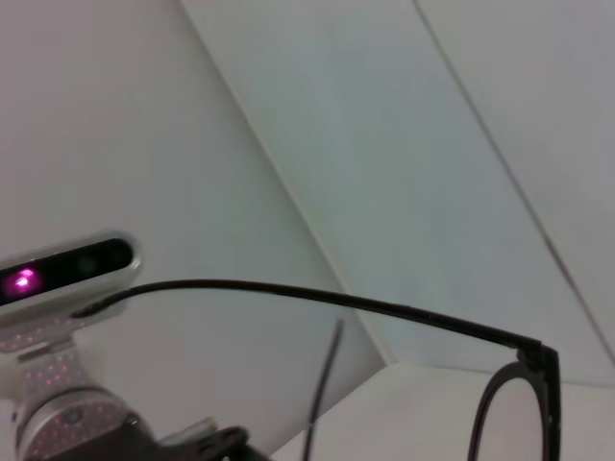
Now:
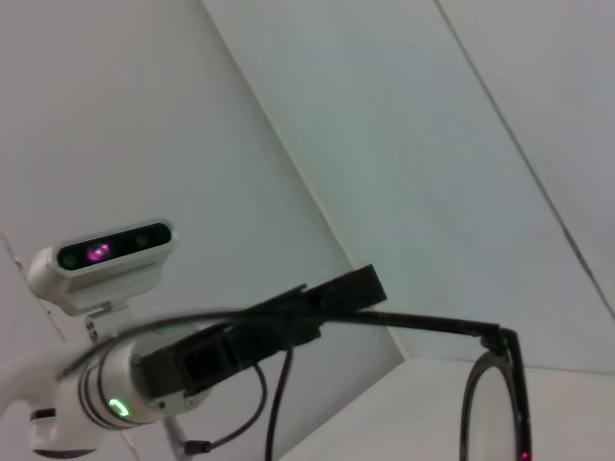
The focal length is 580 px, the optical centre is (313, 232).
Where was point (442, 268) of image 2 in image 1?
[424, 274]
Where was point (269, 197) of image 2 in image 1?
[251, 199]
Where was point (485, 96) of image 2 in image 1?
[469, 103]
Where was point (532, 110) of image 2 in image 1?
[516, 119]
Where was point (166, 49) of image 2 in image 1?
[146, 47]
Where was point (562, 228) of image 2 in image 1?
[545, 237]
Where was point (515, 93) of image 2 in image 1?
[499, 101]
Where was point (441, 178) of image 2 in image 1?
[424, 184]
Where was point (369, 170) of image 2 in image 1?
[352, 174]
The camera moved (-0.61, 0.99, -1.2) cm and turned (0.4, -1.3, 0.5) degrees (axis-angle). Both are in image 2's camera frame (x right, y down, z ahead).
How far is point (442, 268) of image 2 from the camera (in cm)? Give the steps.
Same point in image 1: (424, 274)
Lens distortion: small
Corrected for the turn = (424, 274) rotated by (-0.4, 1.3, -0.5) degrees = (438, 277)
Shift in y = 277 - 268 = 9 px, too small to triangulate
Depth: about 67.5 cm
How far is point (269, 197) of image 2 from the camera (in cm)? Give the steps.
Same point in image 1: (251, 199)
Lens distortion: small
Corrected for the turn = (251, 199) rotated by (-0.4, 1.3, -0.5) degrees = (264, 204)
Shift in y = 204 - 197 = 7 px, too small to triangulate
Depth: about 82.0 cm
